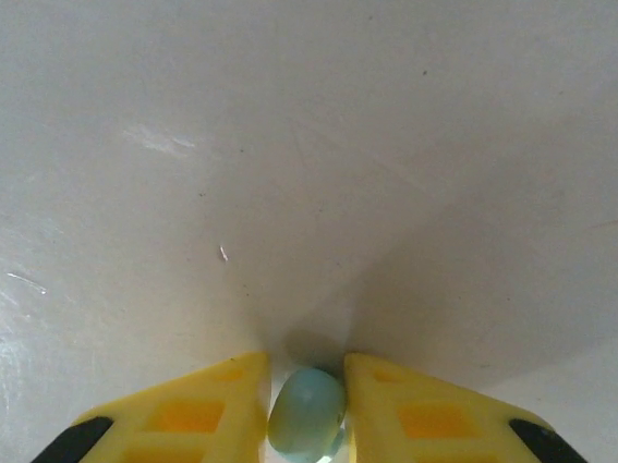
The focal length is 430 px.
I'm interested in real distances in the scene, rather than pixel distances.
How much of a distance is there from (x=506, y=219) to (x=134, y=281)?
70mm

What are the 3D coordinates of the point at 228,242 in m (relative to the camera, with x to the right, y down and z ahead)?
(-0.015, 0.002, 0.077)

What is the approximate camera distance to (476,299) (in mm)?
78

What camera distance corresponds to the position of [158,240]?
7.9 centimetres

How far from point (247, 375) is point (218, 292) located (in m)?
0.02

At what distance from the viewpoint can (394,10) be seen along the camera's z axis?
55mm

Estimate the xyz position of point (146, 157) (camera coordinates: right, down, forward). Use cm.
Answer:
(-2.7, -1.2, 7.0)

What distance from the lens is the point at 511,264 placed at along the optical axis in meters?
0.07

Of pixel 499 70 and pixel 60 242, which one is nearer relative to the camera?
pixel 499 70

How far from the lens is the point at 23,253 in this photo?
0.09 meters

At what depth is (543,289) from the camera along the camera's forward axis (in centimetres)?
7.5

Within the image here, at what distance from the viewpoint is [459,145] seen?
0.207 feet

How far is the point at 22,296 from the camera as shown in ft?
0.30

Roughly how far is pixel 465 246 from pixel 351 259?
0.064ft

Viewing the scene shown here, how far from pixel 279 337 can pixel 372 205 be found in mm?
36

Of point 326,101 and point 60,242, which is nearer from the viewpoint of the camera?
point 326,101

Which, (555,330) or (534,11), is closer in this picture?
(534,11)

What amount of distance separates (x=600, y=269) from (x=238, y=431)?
0.209 feet

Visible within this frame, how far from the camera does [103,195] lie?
2.96 inches

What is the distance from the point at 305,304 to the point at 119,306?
40 mm

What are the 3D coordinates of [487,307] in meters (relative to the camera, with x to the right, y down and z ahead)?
(0.033, 0.014, 0.079)
